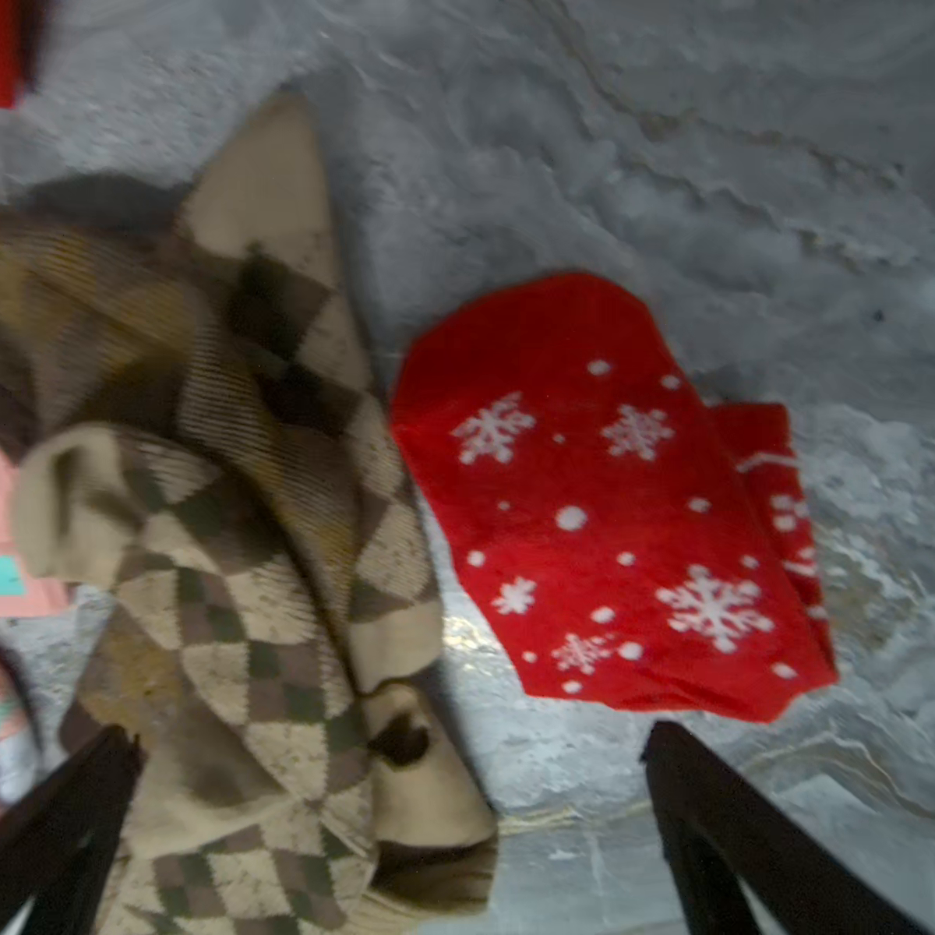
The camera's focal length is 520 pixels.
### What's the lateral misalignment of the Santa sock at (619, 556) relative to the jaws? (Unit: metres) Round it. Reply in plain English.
About 0.06 metres to the right.

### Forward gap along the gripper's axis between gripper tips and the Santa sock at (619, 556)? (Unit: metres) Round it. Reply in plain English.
About 0.06 metres along the axis.

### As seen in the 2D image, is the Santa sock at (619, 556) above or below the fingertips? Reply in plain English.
The Santa sock at (619, 556) appears above the fingertips in the 2D image.

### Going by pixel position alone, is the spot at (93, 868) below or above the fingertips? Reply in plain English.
In the frame, the spot at (93, 868) is below the fingertips.

